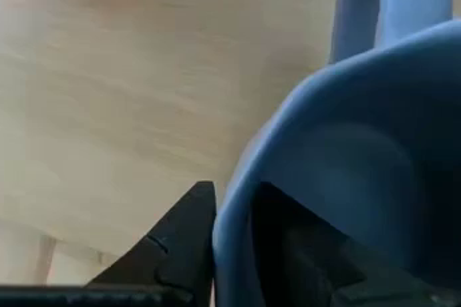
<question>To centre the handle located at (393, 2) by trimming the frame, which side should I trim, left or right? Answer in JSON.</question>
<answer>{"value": "left"}</answer>
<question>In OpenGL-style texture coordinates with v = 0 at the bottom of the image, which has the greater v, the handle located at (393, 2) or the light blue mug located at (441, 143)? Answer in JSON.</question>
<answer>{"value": "the handle"}</answer>
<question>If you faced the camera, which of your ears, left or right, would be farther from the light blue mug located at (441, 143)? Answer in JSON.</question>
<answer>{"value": "right"}</answer>
